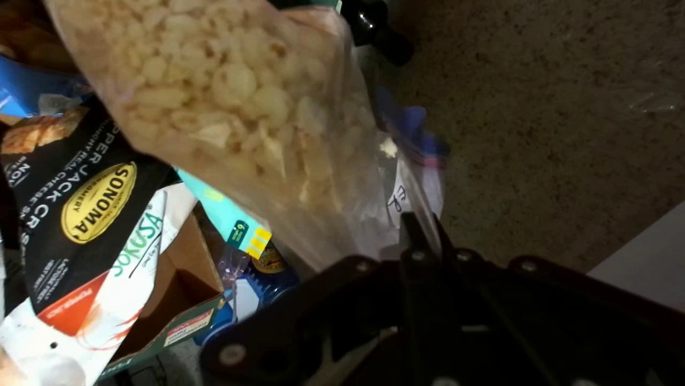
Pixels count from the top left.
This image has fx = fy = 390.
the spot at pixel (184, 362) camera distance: 41 in
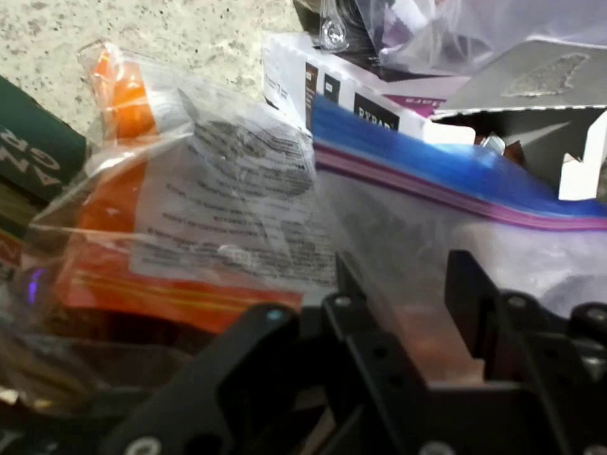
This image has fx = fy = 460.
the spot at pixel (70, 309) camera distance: 6 in
